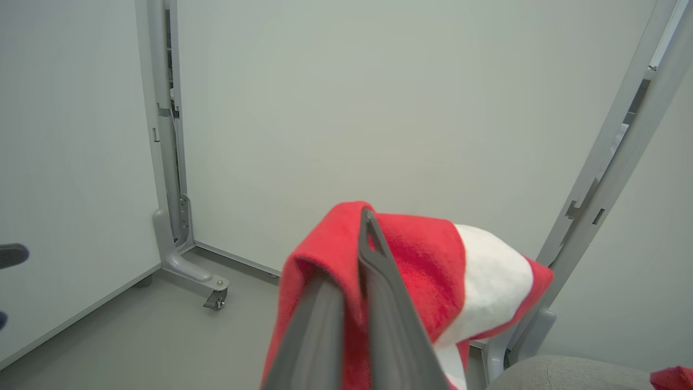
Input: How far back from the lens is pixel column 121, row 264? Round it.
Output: 0.64 m
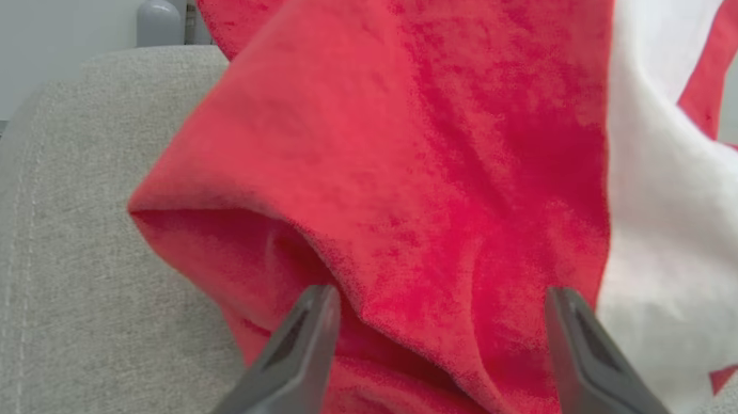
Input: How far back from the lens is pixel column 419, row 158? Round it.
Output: 0.13 m
